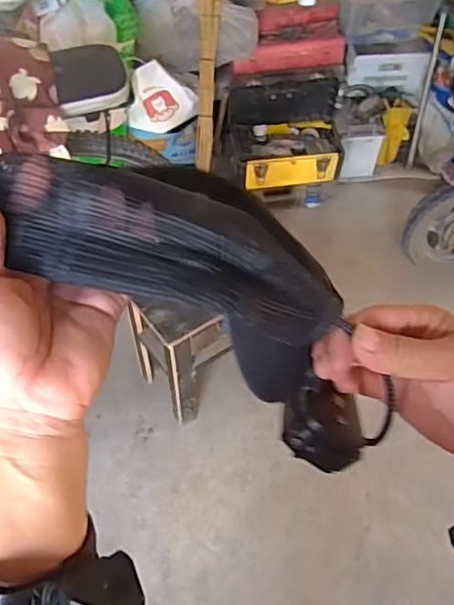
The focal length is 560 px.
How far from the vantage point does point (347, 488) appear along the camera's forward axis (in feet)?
4.49

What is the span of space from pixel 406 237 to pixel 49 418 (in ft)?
5.20

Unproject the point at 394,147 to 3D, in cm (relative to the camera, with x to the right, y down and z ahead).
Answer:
(61.4, -56.3, 207.6)

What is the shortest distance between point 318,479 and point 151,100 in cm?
120.1

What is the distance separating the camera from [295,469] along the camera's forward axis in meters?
1.41

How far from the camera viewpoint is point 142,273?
27.4cm

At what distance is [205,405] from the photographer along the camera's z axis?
1.50 m

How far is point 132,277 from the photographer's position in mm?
274

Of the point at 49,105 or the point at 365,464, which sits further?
the point at 365,464

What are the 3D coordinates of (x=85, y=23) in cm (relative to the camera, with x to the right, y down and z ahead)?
(-38.5, -75.4, 154.7)

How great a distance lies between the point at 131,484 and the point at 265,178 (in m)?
1.05

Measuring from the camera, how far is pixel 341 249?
6.439 ft

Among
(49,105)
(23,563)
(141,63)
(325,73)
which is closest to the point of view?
(23,563)

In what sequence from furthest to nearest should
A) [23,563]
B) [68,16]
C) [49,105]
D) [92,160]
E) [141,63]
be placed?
[141,63], [68,16], [92,160], [49,105], [23,563]

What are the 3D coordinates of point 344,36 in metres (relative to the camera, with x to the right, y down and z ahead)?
(0.391, -0.885, 1.910)

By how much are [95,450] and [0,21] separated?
1184mm

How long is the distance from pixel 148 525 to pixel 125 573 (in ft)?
3.79

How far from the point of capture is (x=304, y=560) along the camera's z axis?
4.173ft

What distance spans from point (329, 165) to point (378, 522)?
113.8cm

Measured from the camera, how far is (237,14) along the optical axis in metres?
1.73

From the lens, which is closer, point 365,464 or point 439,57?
point 365,464

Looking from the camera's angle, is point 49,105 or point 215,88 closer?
point 49,105

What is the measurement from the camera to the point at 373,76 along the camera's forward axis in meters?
2.00
